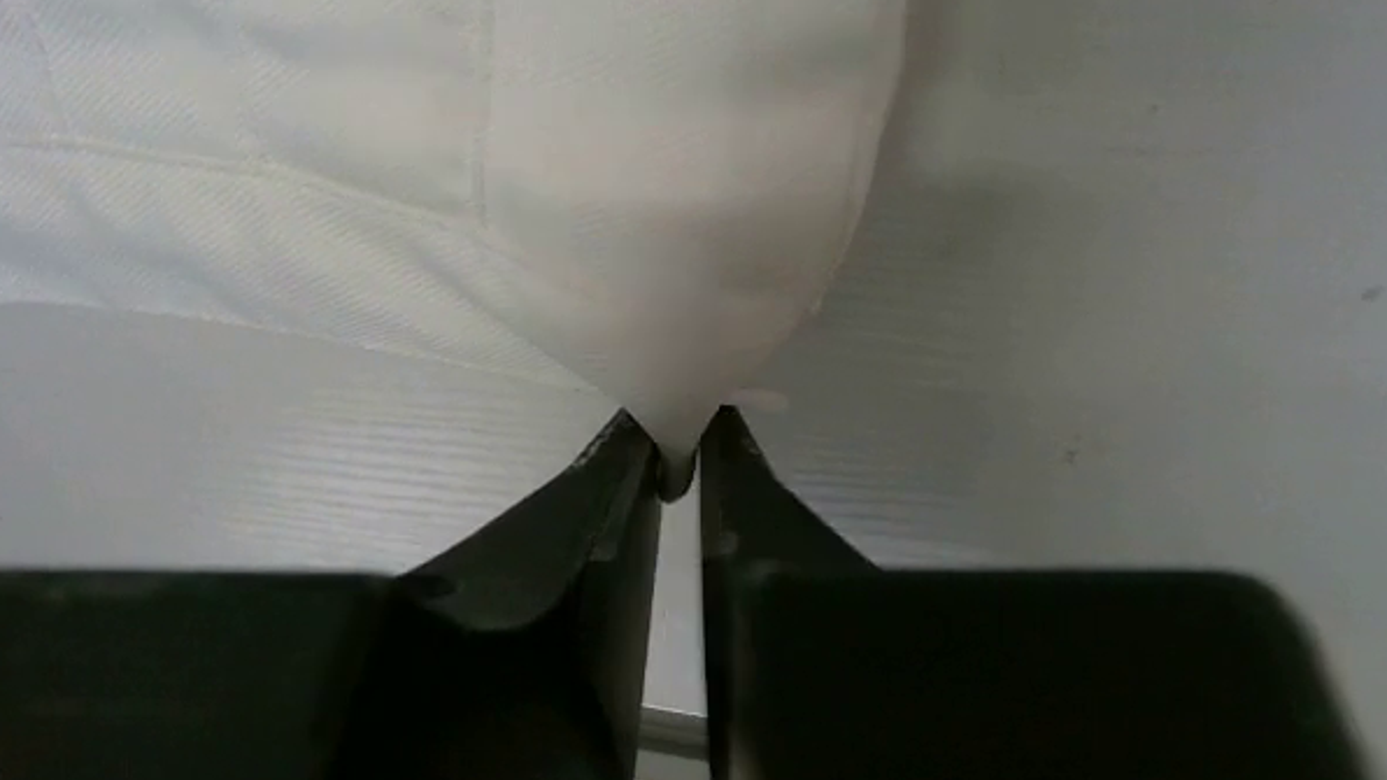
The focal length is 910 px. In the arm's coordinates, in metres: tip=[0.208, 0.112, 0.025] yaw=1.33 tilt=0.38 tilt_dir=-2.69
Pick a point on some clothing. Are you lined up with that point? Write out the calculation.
Clothing: at (555, 57)
Going straight down, the gripper lands at: (681, 427)
Error right in the picture ≈ -0.020 m
Error up in the picture ≈ 0.057 m
Picture right, in the arm's axes = (cos(yaw), sin(yaw)) = (cos(1.33), sin(1.33)) = (0.238, 0.971)
Picture up, in the arm's axes = (-sin(yaw), cos(yaw)) = (-0.971, 0.238)
Move = error right × picture right + error up × picture up = -0.020 × (0.238, 0.971) + 0.057 × (-0.971, 0.238) = (-0.060, -0.006) m
Target = tip + move = (0.208, 0.112) + (-0.060, -0.006) = (0.148, 0.106) m
Distance to move = √((-0.060)² + (-0.006)²) = 0.060 m
Lined up (within 0.02 m)? 0.060 ≥ 0.02, so no
